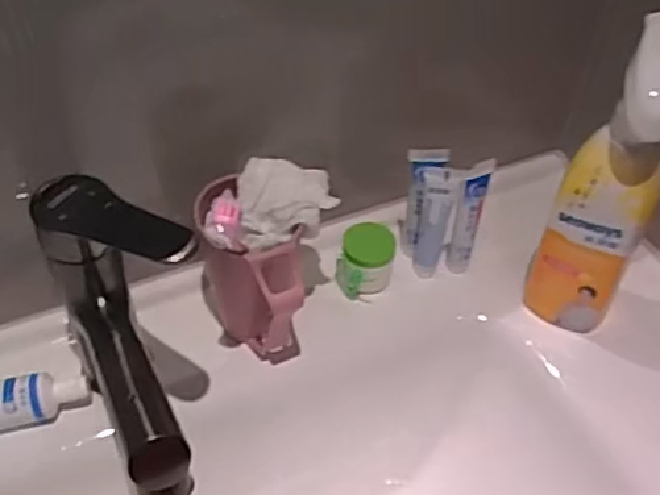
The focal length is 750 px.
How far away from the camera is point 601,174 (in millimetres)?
503

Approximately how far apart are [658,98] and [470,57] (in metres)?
0.250

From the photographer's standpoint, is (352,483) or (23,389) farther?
(352,483)

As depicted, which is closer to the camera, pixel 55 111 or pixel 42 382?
pixel 42 382

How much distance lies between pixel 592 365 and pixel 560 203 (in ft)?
0.449

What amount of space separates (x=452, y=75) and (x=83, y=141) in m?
0.331

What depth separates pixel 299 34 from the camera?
66.2 centimetres

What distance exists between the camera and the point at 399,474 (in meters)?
0.617

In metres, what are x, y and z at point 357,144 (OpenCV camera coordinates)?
(0.026, -0.097, 0.705)

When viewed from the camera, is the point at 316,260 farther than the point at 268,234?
Yes

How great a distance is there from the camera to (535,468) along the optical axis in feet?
1.874

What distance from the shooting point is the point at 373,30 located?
2.209 ft

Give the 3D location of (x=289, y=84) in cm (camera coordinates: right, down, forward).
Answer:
(-3.6, -14.5, 66.9)

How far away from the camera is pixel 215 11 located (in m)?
0.627

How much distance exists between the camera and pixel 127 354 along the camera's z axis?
0.420m

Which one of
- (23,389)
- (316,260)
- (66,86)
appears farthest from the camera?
(316,260)

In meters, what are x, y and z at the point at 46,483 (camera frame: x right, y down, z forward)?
(-0.216, 0.180, 0.572)

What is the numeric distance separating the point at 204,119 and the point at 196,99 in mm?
18

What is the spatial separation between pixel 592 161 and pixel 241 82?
1.002 ft

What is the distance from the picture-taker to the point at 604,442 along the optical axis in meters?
0.548

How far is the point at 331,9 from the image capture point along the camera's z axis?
66.2 cm

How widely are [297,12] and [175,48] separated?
4.45 inches

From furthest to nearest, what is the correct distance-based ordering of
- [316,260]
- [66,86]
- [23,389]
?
[316,260] → [66,86] → [23,389]
